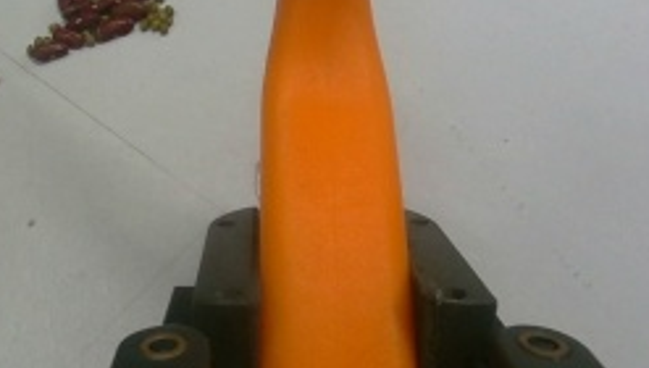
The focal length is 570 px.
**Question:** If you measured straight from the orange brush at [329, 235] to pixel [130, 98] with a ruler, what would you get? Measure in inches. Leave out the unit.
**Answer:** 6.7

**Question:** Please identify which of the orange brush at [329, 235] and pixel [579, 303] is nearest the camera.
**Answer:** orange brush at [329, 235]

**Question:** For this image, is the camera closer to pixel [61, 366] or not, when compared with pixel [153, 30]?
**Answer:** Yes

